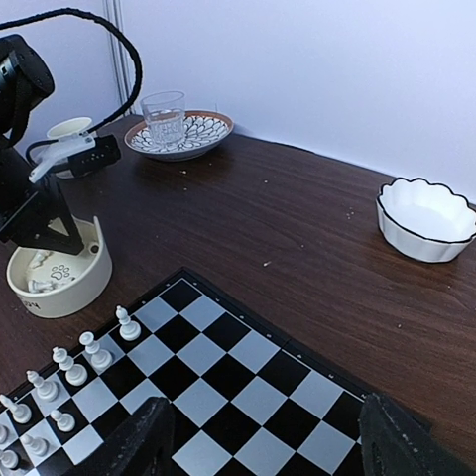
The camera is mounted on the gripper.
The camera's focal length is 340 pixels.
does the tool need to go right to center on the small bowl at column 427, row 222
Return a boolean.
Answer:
true
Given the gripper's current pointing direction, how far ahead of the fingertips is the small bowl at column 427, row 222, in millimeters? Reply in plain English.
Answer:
The gripper's remaining advance to be level with the small bowl at column 427, row 222 is 331 millimeters.
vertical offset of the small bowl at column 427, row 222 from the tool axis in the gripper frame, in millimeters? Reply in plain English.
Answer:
The up/down offset of the small bowl at column 427, row 222 from the tool axis, in the gripper's frame, is 66 millimeters down.
